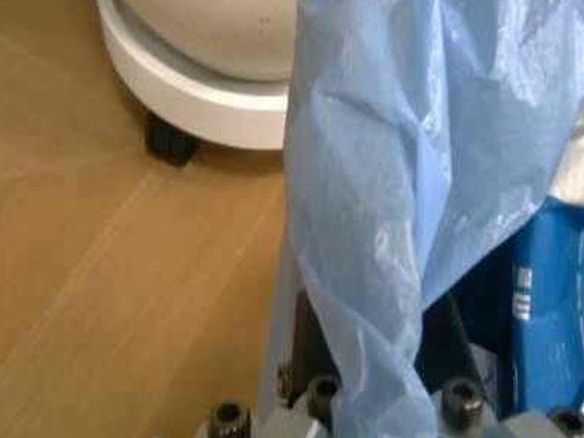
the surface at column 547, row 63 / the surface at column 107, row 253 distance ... 51.5 cm
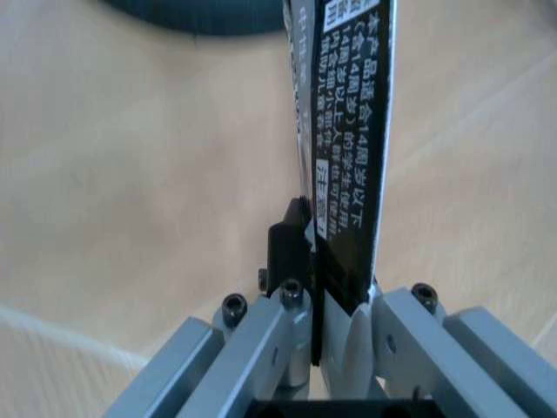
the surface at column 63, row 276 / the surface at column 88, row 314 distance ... 3.2 cm
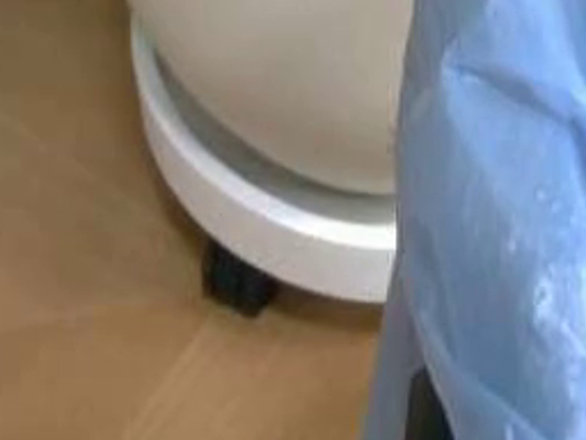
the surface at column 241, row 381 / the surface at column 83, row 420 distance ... 11.3 cm
